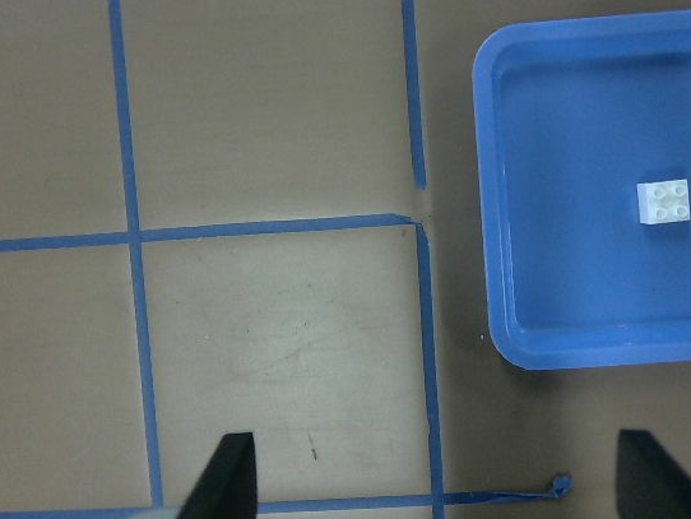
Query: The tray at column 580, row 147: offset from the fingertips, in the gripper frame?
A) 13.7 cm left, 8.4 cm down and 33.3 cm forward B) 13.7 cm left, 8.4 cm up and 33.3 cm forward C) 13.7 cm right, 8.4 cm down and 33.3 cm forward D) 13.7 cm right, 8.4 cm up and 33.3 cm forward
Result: D
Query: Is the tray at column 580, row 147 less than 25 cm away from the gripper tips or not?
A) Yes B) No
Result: B
